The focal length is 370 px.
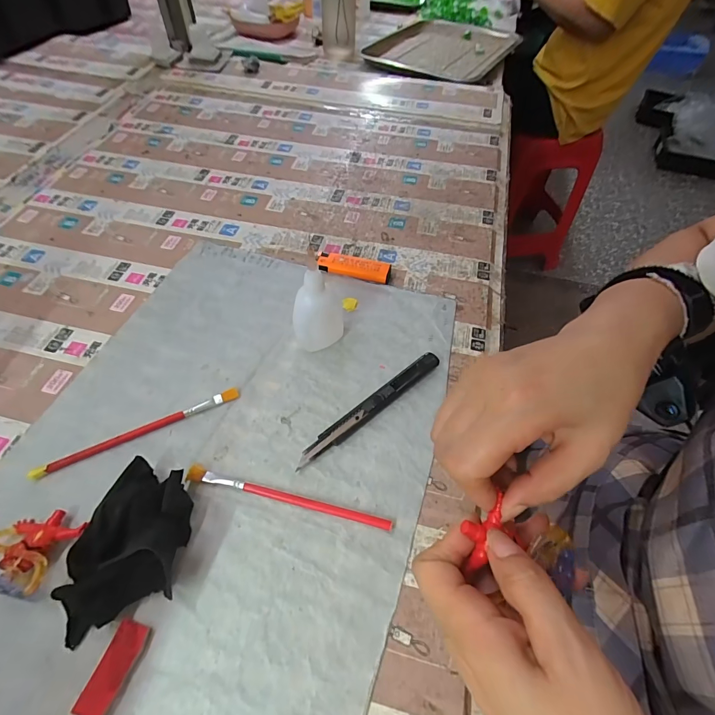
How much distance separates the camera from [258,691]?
0.208m

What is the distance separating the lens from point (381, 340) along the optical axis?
13.93 inches

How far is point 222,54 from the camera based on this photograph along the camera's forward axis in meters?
0.694

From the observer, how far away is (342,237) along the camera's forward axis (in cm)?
43.5

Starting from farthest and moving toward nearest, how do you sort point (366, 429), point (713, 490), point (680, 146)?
1. point (680, 146)
2. point (366, 429)
3. point (713, 490)

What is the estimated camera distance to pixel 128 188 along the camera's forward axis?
48.6 centimetres

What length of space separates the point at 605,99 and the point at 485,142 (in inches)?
27.35

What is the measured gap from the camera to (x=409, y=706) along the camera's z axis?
205 millimetres

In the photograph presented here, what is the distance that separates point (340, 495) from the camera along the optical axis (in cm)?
26.9

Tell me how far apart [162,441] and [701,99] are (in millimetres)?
2780

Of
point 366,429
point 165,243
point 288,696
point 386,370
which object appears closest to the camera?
point 288,696

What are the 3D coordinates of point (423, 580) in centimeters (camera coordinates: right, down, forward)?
(3.0, 10.3, 17.2)

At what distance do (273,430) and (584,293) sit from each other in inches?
56.25

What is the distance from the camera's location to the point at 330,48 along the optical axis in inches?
30.84

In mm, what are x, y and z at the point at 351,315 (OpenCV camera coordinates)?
(-6, -41, 369)

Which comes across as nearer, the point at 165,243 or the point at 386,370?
the point at 386,370

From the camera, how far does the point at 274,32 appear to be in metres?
0.788

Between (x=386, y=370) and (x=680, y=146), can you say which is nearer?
(x=386, y=370)

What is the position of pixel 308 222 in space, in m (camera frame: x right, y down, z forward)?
(-0.058, -0.163, 0.451)

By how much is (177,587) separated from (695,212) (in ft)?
7.357

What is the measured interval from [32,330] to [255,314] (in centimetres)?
21.0

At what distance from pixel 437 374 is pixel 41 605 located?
314 millimetres
